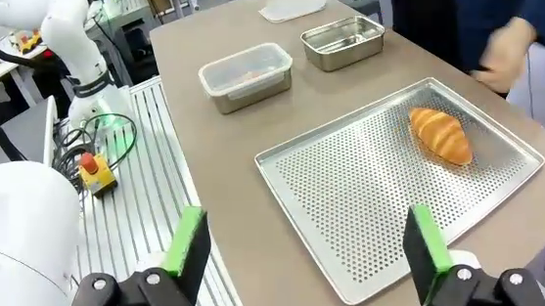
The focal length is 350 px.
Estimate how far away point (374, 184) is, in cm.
53.7
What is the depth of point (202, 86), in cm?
81.3
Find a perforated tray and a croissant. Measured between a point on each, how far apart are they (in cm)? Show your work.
Perforated tray: pixel (365, 201), depth ≈ 51.5 cm
Croissant: pixel (441, 135), depth ≈ 54.4 cm
Gap in the image plane ≈ 16.2 cm
Depth gap = 54.4 - 51.5 = 2.9 cm
Total distance = sqrt(gap in the image plane^2 + depth gap^2) = sqrt(16.2^2 + 2.9^2) = 16.5 cm
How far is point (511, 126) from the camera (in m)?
0.592
